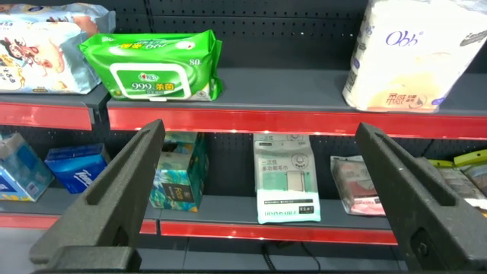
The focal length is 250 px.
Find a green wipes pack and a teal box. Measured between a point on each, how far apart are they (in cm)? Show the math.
Green wipes pack: at (154, 67), depth: about 36.8 cm
Teal box: at (181, 170), depth: about 58.1 cm
Difference across the image: about 17.7 cm
Depth difference = 58.1 - 36.8 = 21.3 cm
Total distance = sqrt(difference across the image^2 + depth difference^2) = sqrt(17.7^2 + 21.3^2) = 27.7 cm
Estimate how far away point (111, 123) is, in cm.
42.6
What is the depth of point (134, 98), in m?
0.416
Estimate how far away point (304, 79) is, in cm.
49.6
